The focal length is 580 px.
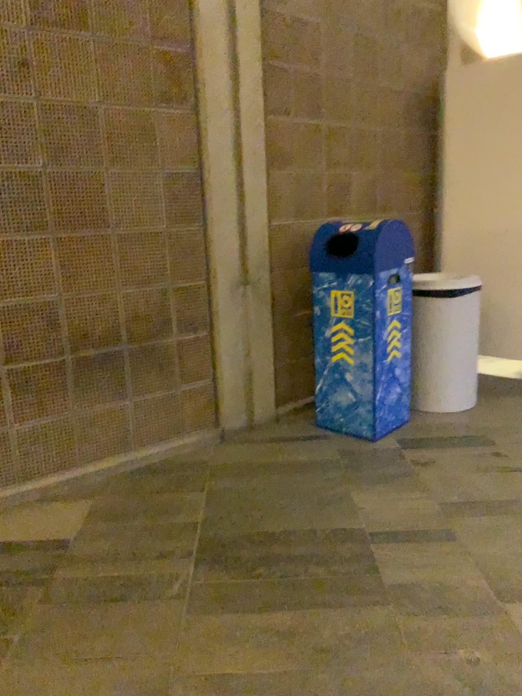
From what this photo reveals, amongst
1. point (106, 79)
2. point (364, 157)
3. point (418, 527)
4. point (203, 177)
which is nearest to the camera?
point (418, 527)

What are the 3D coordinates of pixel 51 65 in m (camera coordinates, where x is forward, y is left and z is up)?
(2.23, 0.80, 1.06)

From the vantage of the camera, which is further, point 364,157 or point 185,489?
point 364,157

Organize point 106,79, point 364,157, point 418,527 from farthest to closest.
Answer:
point 364,157
point 106,79
point 418,527

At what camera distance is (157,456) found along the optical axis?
2729mm

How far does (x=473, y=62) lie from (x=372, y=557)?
3.15 m

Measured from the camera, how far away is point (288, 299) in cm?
312

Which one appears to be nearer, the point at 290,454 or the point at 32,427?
the point at 32,427

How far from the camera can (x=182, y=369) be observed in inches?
109

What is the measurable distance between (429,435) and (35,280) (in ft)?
6.46

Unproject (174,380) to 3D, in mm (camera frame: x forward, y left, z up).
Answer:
(2760, 408, -192)

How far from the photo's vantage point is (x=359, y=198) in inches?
136

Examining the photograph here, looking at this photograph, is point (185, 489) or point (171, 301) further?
point (171, 301)

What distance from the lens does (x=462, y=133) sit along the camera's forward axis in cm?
362

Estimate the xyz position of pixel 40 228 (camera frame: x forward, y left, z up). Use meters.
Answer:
(2.29, 0.86, 0.44)

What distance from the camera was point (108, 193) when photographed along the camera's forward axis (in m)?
2.44

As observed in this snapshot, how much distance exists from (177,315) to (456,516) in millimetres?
1469

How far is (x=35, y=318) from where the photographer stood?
2.33m

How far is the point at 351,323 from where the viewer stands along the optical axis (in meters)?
2.80

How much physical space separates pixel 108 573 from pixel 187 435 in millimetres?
1032

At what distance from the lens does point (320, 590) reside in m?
1.74

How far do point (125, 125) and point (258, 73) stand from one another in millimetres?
755

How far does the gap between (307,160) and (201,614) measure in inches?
91.2
